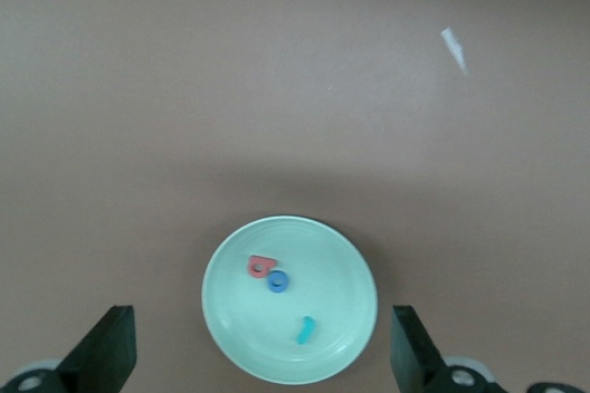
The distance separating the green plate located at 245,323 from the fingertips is 15 inches.
